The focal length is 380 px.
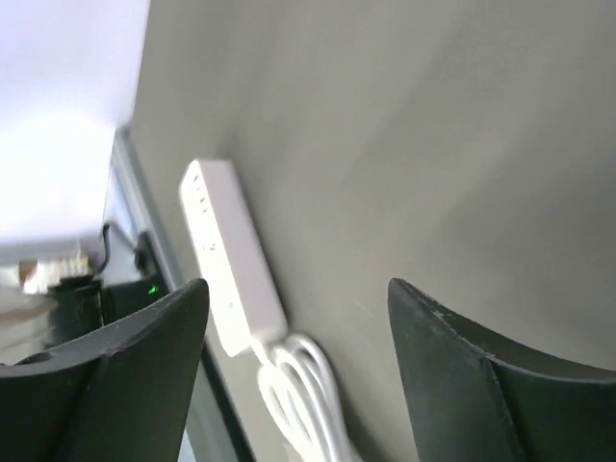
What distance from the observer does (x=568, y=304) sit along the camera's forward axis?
14.1 centimetres

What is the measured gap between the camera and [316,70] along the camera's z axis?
0.236 meters

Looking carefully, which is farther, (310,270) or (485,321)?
(310,270)

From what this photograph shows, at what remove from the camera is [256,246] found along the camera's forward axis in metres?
0.305

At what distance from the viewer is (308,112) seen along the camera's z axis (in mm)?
245

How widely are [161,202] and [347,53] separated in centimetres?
34.6

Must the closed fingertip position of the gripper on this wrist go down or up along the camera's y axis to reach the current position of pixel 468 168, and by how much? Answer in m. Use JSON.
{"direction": "up", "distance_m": 0.049}

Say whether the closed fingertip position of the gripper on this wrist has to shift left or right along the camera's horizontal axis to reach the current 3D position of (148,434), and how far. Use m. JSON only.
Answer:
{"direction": "left", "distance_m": 0.035}

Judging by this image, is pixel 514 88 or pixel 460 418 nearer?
pixel 460 418

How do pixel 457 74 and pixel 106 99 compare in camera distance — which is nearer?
pixel 457 74

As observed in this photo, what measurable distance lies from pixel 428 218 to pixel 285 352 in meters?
0.142

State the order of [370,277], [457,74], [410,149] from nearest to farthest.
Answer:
[457,74]
[410,149]
[370,277]

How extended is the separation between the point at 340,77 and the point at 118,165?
52.3 centimetres

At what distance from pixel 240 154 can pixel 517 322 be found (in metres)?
0.240

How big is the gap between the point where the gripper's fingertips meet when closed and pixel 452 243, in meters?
0.077

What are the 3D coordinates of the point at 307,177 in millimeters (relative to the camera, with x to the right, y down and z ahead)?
(0, -38, 252)

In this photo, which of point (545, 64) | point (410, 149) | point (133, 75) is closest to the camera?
point (545, 64)

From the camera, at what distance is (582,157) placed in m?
0.132

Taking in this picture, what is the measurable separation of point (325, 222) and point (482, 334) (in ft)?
0.516

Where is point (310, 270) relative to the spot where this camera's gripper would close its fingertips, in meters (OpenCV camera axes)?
(0.005, 0.005, 0.110)

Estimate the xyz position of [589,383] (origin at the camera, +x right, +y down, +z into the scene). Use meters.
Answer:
(0.035, 0.019, 0.047)

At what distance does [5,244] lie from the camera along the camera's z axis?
70.8cm

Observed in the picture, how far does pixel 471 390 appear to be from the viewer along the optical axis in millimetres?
78

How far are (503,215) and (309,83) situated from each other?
0.147 meters

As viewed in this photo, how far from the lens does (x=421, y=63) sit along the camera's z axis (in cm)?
17.8

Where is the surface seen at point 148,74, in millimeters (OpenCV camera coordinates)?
(-201, -202, 472)

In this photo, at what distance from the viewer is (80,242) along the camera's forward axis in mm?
796
